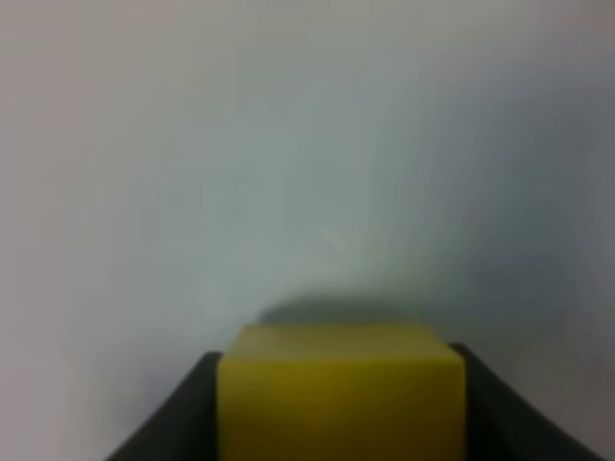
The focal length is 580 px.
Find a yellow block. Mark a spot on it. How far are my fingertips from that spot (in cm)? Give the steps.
Where the fingertips would meet: at (321, 376), depth ≈ 12.0 cm
Yellow block: at (323, 393), depth ≈ 9.1 cm
Ahead = object depth - fingertip depth = 9.1 - 12.0 = -2.9 cm
Right of the fingertips ≈ 0.0 cm
Down from the fingertips ≈ -0.5 cm
Straight-line distance = sqrt(ahead^2 + right^2 + down^2) = sqrt((-2.9)^2 + 0.0^2 + (-0.5)^2) = 2.9 cm
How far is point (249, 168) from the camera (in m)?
0.143
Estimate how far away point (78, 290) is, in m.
0.150
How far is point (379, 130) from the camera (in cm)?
13.8
